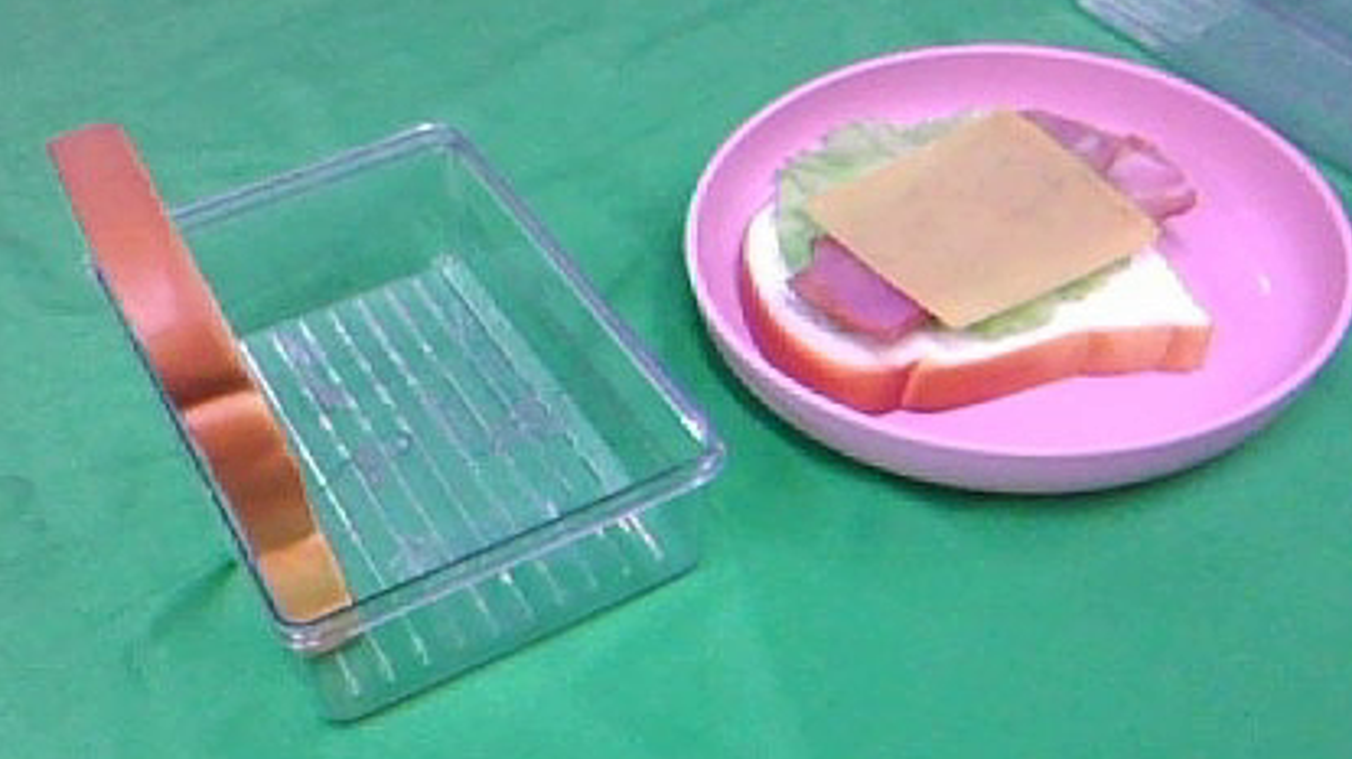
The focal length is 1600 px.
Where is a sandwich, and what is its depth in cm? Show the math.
Position in the image: (969, 255)
Edges: (739, 282), (1161, 240)
Apparent size = √((1161 − 739)² + (282 − 240)²) = 424 px
Actual size ≈ 13.4 cm
Distance from the camera = focal length × actual size / apparent size = 1600 × 13.4 / 424 = 50.6 cm
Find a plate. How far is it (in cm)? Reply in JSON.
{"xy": [1265, 245], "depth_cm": 53.7}
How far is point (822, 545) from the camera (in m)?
0.48
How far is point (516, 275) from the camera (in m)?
0.54
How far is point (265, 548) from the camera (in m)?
0.43
